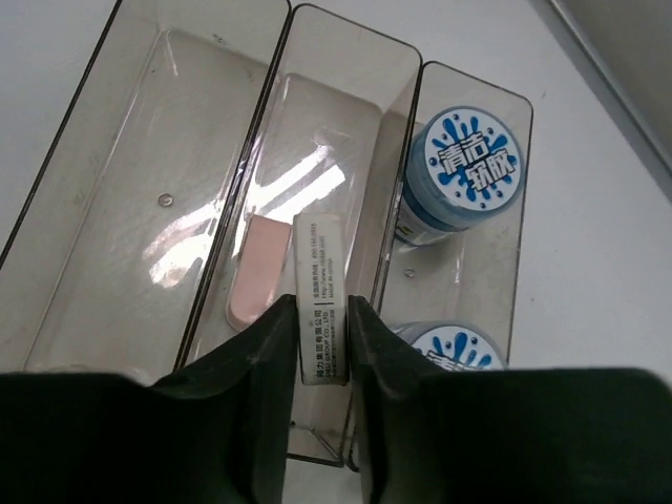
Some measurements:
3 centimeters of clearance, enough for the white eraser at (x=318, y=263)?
yes
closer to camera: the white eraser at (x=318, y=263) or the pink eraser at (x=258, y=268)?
the white eraser
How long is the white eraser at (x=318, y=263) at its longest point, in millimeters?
around 57 millimeters
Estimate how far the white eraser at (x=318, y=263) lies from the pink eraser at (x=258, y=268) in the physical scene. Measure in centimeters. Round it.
around 8 centimeters
